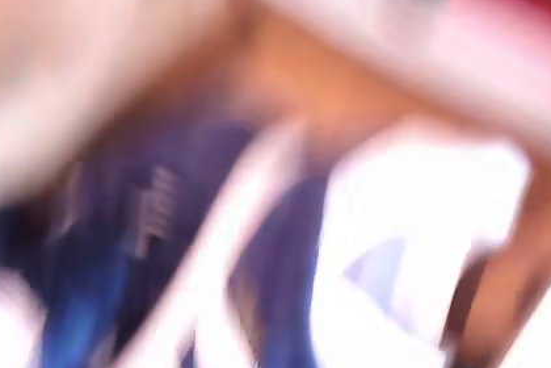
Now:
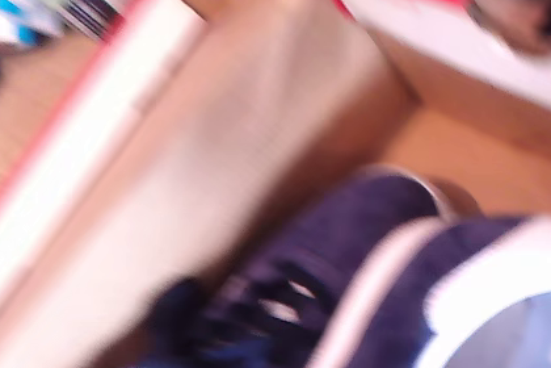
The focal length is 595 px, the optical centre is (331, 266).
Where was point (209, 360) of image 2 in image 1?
[57, 291]
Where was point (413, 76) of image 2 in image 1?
[261, 23]
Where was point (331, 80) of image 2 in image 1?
[184, 11]
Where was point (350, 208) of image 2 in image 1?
[202, 144]
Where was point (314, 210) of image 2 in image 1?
[159, 144]
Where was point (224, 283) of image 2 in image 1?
[52, 214]
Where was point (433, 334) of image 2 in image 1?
[315, 258]
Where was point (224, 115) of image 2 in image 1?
[74, 25]
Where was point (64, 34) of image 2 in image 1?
out of view
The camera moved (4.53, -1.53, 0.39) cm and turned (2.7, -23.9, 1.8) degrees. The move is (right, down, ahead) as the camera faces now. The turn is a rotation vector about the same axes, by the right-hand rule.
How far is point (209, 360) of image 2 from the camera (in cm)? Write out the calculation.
Same point in image 1: (57, 291)
Lens distortion: small
With the camera's turn undone = (57, 291) rotated by (-2.7, 23.9, -1.8) degrees = (323, 320)
Shift in x = 323 − 209 = 114 px
Pixels from centre = 323 − 331 = -8 px
Depth = (focal length × move right − pixels from centre × move ahead) ÷ shift = (595 × 4.53 − (-8) × 0.39) ÷ 114 = (2695.35 − (-3.12)) ÷ 114 = 2698.47 ÷ 114 = 23.7 cm
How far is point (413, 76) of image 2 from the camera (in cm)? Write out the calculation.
Same point in image 1: (261, 23)
Lens distortion: small
With the camera's turn undone = (261, 23) rotated by (-2.7, 23.9, -1.8) degrees = (506, 46)
Shift in x = 506 − 413 = 93 px
Pixels from centre = 506 − 331 = 175 px
Depth = (focal length × move right − pixels from centre × move ahead) ÷ shift = (595 × 4.53 − 175 × 0.39) ÷ 93 = (2695.35 − 68.25) ÷ 93 = 2627.1 ÷ 93 = 28.2 cm
